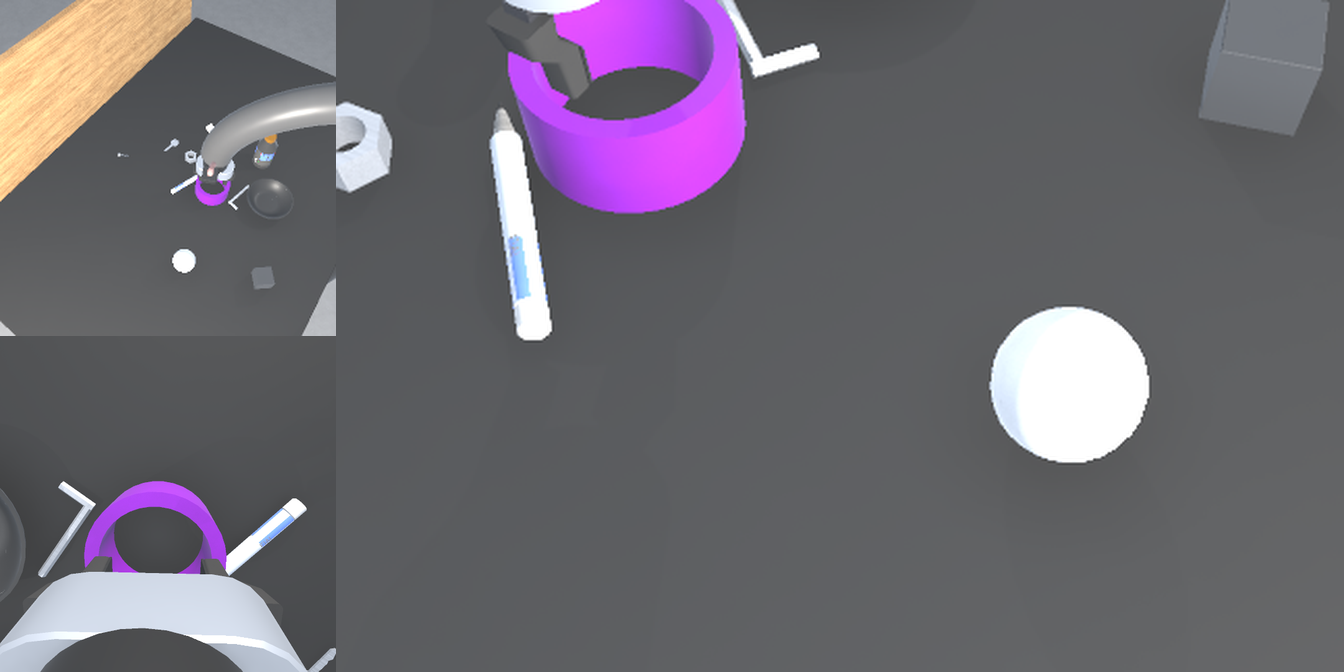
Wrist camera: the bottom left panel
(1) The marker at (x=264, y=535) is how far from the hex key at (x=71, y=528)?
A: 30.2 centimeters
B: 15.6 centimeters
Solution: B: 15.6 centimeters
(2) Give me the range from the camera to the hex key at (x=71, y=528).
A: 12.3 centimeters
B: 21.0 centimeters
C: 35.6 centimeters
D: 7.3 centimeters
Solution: B: 21.0 centimeters
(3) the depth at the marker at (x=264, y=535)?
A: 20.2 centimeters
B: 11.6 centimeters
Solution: A: 20.2 centimeters
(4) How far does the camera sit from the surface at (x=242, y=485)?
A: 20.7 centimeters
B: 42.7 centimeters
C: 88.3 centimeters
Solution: A: 20.7 centimeters
